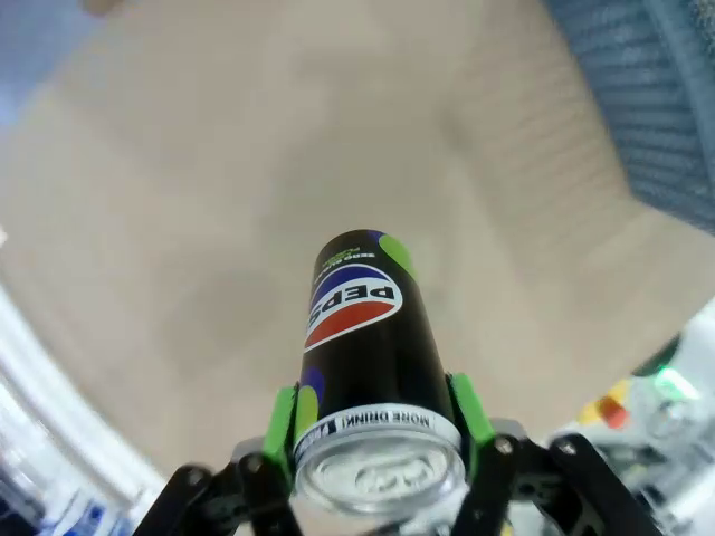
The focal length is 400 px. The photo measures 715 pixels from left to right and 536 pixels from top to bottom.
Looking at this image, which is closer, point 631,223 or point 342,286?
point 342,286

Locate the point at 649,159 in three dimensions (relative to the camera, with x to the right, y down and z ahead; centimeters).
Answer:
(23.4, -10.7, 26.5)

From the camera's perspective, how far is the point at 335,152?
295mm

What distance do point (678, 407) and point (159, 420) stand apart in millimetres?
818

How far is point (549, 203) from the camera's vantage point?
1.060 feet

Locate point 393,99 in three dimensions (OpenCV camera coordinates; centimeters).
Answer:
(2.1, -14.4, 28.6)

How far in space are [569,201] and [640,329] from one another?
18.4 centimetres

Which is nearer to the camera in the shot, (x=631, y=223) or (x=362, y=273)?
(x=362, y=273)

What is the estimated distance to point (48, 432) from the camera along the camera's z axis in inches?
13.91

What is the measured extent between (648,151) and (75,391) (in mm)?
580

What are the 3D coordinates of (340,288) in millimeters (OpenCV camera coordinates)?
(-10, 0, 162)

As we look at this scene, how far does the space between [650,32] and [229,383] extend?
1.432 feet

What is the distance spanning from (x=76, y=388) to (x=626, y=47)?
22.72 inches

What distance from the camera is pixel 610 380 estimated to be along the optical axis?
1.296 ft

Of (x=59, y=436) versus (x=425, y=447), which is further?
(x=59, y=436)

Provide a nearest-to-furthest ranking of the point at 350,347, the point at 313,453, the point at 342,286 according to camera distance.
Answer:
the point at 313,453 < the point at 350,347 < the point at 342,286

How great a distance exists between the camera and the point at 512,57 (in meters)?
0.280

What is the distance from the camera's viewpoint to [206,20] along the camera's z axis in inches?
9.82

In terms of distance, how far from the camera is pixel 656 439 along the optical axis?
0.634 metres

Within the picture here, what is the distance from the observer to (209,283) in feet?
1.043

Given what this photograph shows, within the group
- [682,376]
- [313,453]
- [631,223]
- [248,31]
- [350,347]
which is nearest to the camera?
[313,453]

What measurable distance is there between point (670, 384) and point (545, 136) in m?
0.530

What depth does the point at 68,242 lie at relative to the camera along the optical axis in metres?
0.292
